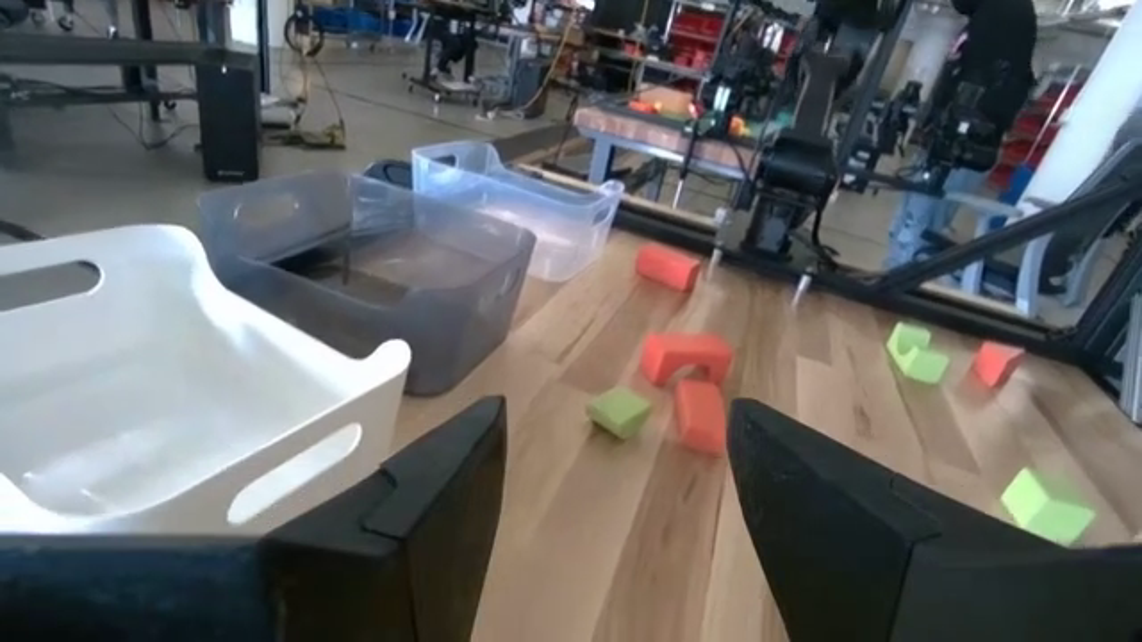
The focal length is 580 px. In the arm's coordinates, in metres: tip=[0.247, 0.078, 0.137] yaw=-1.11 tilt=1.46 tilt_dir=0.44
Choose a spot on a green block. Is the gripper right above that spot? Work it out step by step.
Green block: at (1048, 510)
Where the gripper would land: below the picture
Offset right in the picture ~ 0.317 m
Offset up in the picture ~ 0.180 m
Picture right, in the arm's axes = (cos(yaw), sin(yaw)) = (cos(-1.11), sin(-1.11)) = (0.445, -0.896)
Picture up, in the arm's axes = (-sin(yaw), cos(yaw)) = (0.896, 0.445)
Move = offset right * picture right + offset up * picture up = 0.317 * (0.445, -0.896) + 0.180 * (0.896, 0.445) = (0.302, -0.204) m
New position = tip + move = (0.247, 0.078) + (0.302, -0.204) = (0.549, -0.126) m
Distance to move = sqrt(0.302**2 + (-0.204)**2) = 0.364 m
Lined up (within 0.02 m)? 0.364 >= 0.02, so no
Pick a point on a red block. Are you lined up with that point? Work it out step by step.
Red block: at (675, 350)
Where the gripper would land: below the picture
Offset right in the picture ~ 0.088 m
Offset up in the picture ~ 0.288 m
Picture right, in the arm's axes = (cos(yaw), sin(yaw)) = (cos(-1.11), sin(-1.11)) = (0.445, -0.896)
Picture up, in the arm's axes = (-sin(yaw), cos(yaw)) = (0.896, 0.445)
Move = offset right * picture right + offset up * picture up = 0.088 * (0.445, -0.896) + 0.288 * (0.896, 0.445) = (0.297, 0.049) m
New position = tip + move = (0.247, 0.078) + (0.297, 0.049) = (0.544, 0.127) m
Distance to move = sqrt(0.297**2 + 0.049**2) = 0.301 m
Lined up (within 0.02 m)? 0.301 >= 0.02, so no
